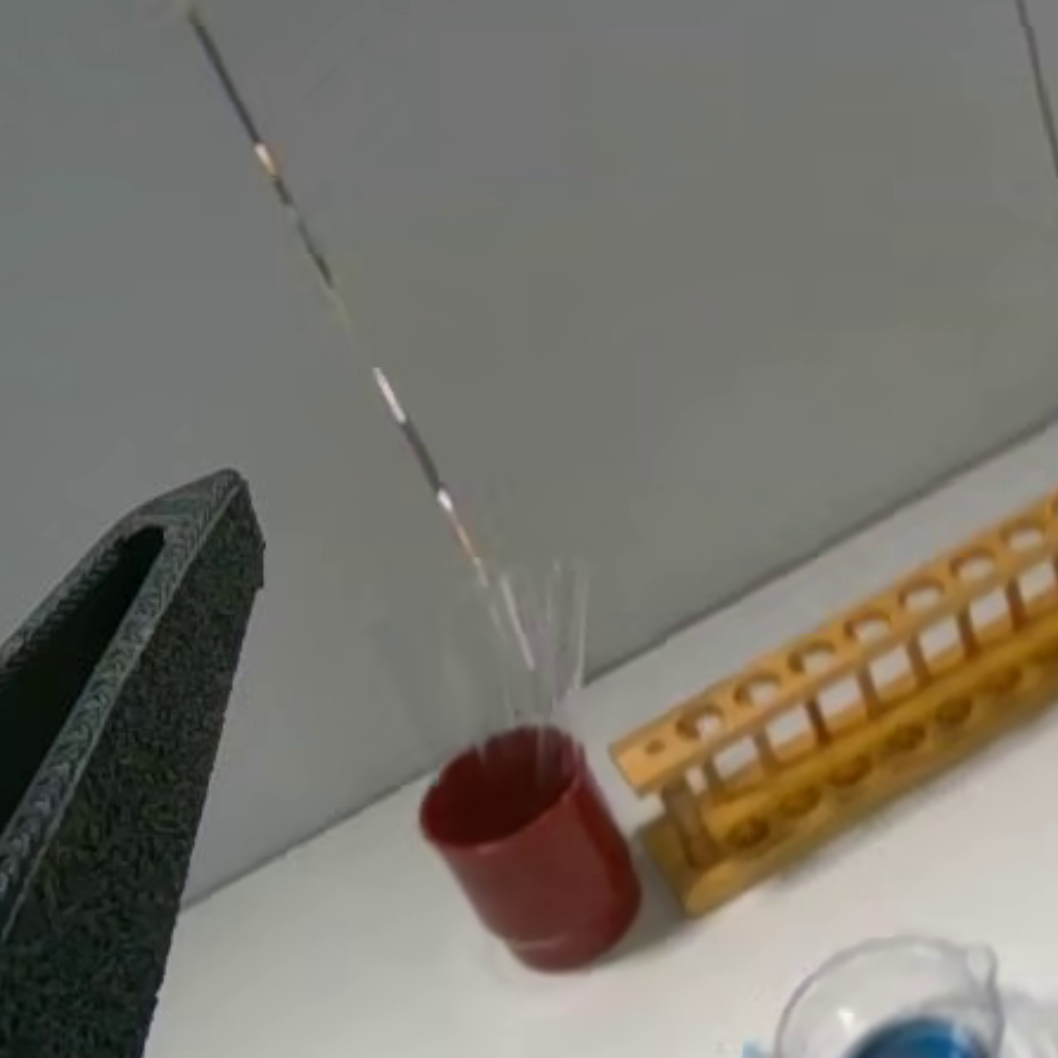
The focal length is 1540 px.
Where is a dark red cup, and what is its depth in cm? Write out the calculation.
Location: (515, 817)
Edges: (479, 743), (589, 962)
Apparent span = √((589 − 479)² + (962 − 743)²) = 245 px
Physical span ≈ 11.3 cm
Depth = focal length × physical span / apparent span = 1540 × 11.3 / 245 = 71.0 cm
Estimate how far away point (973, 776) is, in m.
0.710
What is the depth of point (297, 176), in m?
0.716
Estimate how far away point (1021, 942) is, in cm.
62.7
